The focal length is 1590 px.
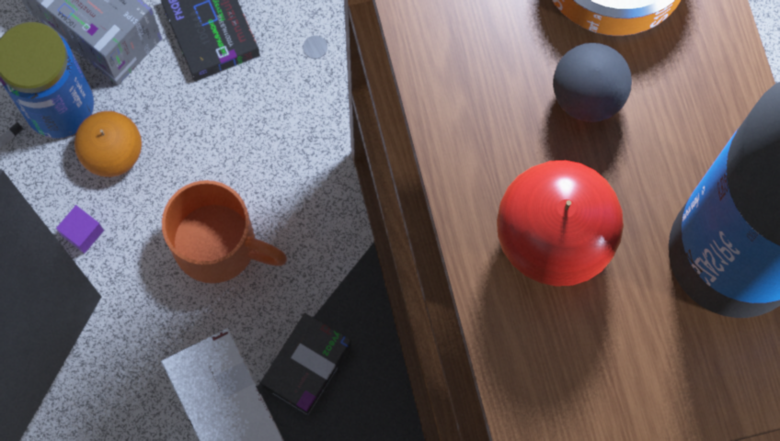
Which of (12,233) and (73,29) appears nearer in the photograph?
(12,233)

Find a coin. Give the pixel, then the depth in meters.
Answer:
(315, 47), 1.525 meters

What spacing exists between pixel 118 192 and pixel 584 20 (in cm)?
69.7

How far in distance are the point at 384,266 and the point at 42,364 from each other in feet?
1.072

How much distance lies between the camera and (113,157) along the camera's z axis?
1445mm

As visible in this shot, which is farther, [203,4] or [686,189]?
[203,4]

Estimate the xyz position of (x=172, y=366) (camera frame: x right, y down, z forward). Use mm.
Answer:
(-157, 105, 1145)

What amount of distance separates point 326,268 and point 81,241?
0.738ft

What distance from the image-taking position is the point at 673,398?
860 mm

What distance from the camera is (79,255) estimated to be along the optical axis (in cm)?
147.2

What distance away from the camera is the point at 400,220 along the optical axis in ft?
4.177

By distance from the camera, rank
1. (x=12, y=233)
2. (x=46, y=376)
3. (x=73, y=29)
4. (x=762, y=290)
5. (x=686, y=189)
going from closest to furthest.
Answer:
(x=762, y=290)
(x=686, y=189)
(x=12, y=233)
(x=46, y=376)
(x=73, y=29)

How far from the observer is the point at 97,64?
1497mm

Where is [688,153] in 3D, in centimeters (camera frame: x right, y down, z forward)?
(16.8, -3.8, 89.6)

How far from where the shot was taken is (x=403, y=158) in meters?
1.090

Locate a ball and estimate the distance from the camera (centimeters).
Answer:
[591, 82], 86.2 centimeters

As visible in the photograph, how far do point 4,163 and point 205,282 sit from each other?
0.224 meters

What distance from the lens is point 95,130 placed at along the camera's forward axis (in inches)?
56.89

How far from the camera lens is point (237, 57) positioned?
4.929ft
